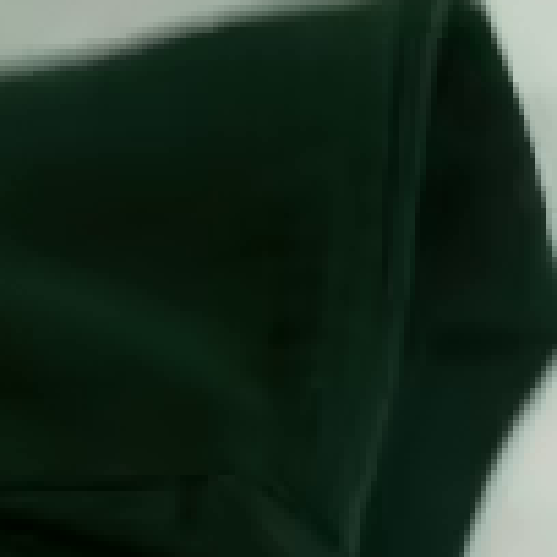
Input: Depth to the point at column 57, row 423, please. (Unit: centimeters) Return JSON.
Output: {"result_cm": 26.1}
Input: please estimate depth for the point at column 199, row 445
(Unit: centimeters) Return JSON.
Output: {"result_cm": 25.9}
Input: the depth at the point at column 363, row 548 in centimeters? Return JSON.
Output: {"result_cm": 25.7}
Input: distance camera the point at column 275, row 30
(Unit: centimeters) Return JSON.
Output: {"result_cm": 25.4}
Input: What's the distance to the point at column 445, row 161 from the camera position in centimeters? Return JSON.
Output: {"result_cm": 25.2}
